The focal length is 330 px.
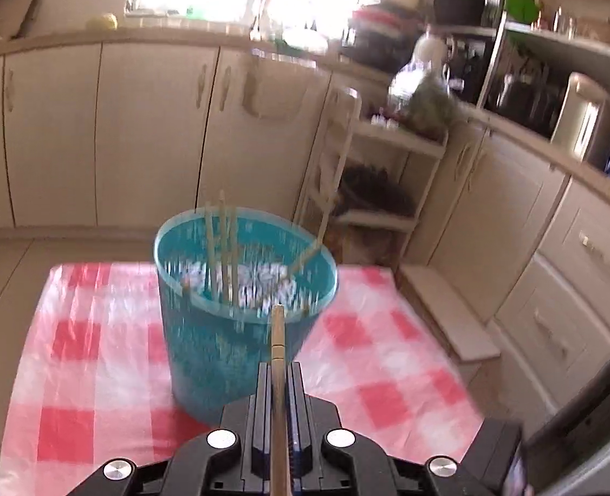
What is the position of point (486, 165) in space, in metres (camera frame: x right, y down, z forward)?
(0.550, -0.261, 0.883)

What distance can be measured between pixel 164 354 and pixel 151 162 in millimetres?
888

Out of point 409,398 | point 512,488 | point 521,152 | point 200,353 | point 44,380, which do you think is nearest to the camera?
point 512,488

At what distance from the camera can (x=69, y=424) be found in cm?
21.0

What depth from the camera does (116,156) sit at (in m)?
0.96

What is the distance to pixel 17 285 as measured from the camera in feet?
2.62

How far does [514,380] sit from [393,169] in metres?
0.85

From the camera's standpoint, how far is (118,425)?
232mm

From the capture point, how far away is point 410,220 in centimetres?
113.3

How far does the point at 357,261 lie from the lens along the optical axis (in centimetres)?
112.4

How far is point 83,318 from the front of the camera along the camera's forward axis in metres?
0.31

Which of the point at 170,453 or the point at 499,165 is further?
the point at 499,165

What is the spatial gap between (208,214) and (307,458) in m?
0.23

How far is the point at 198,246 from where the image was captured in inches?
10.44

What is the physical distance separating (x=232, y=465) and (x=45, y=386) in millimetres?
291

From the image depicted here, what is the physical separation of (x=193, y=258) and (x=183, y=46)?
2.975 feet

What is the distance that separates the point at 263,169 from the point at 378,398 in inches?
37.32

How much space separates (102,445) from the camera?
0.687ft

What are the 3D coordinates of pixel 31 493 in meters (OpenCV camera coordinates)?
(-0.215, 0.188, 0.140)

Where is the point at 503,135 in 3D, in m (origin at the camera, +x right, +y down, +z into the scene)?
(0.583, -0.344, 0.817)

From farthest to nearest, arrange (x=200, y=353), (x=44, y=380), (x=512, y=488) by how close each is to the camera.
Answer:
(x=44, y=380), (x=200, y=353), (x=512, y=488)

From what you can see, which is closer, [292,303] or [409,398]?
[292,303]

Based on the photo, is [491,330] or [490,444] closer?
[490,444]
